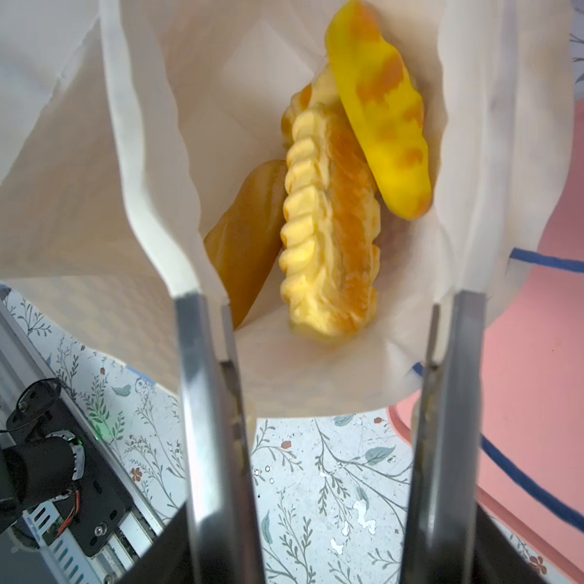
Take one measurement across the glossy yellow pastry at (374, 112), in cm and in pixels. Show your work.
Actual span: about 4.4 cm
Edges: (350, 123), (418, 94)
Span in pixels = sqrt((418 - 350)^2 + (123 - 94)^2) = 74 px
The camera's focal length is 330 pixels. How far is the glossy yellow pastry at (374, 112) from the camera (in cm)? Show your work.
Distance = focal length * actual span / span in pixels = 330 * 4.4 / 74 = 19.6 cm
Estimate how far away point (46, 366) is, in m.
0.428
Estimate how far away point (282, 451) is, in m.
0.346
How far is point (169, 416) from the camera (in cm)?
38.0
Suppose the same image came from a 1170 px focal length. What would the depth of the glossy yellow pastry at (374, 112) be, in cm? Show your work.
Distance = focal length * actual span / span in pixels = 1170 * 4.4 / 74 = 69.6 cm
